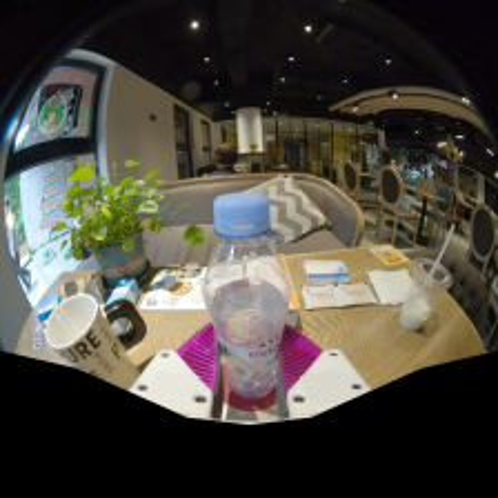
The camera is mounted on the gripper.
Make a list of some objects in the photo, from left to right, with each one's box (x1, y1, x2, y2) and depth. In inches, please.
1. green potted plant: [53, 165, 205, 287], 11.6 in
2. blue and white tissue pack: [107, 278, 140, 305], 12.3 in
3. printed paper menu: [140, 267, 207, 309], 15.3 in
4. gray zigzag pillow: [249, 176, 329, 242], 43.8 in
5. blue and white tissue pack: [302, 260, 351, 287], 14.8 in
6. wooden chair: [342, 162, 380, 209], 95.6 in
7. white napkin: [367, 269, 411, 305], 13.1 in
8. yellow card: [371, 247, 407, 265], 18.3 in
9. wooden chair: [376, 167, 420, 247], 68.7 in

